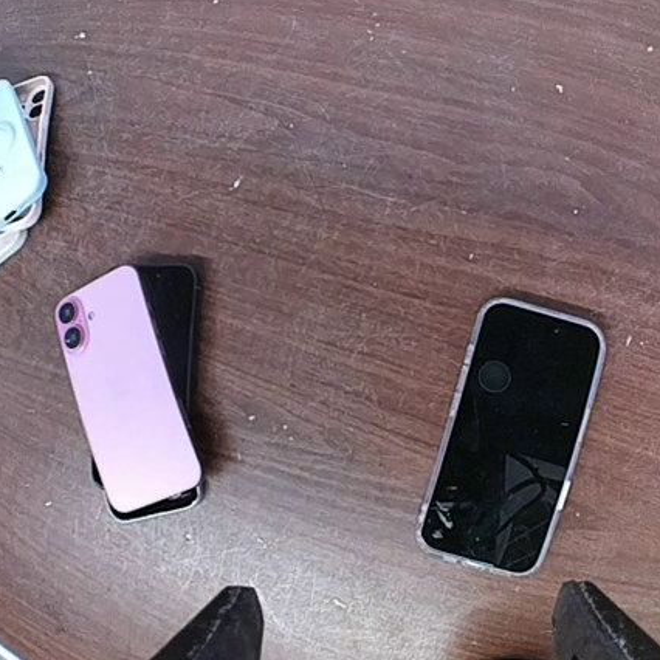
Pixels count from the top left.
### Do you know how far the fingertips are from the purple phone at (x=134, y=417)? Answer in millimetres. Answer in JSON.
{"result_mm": 251}

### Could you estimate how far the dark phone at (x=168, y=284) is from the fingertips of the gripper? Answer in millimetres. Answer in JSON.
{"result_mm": 275}

